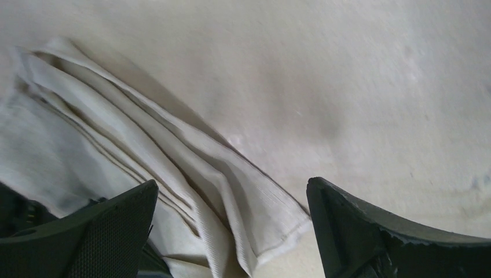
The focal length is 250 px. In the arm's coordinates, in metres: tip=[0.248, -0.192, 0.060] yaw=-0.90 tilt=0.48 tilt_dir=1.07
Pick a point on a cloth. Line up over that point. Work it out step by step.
Cloth: pixel (92, 140)
Going straight down, the gripper lands at: (251, 149)
Error right in the picture ~ -0.137 m
Error up in the picture ~ 0.000 m
Picture right, in the arm's axes = (cos(yaw), sin(yaw)) = (cos(-0.90), sin(-0.90)) = (0.622, -0.783)
Picture up, in the arm's axes = (-sin(yaw), cos(yaw)) = (0.783, 0.622)
Move = error right * picture right + error up * picture up = -0.137 * (0.622, -0.783) + 0.000 * (0.783, 0.622) = (-0.085, 0.107) m
New position = tip + move = (0.248, -0.192) + (-0.085, 0.107) = (0.163, -0.085) m
Length of the move = sqrt((-0.085)**2 + 0.107**2) = 0.137 m
Lined up to begin with (within 0.02 m)? 0.137 >= 0.02, so no
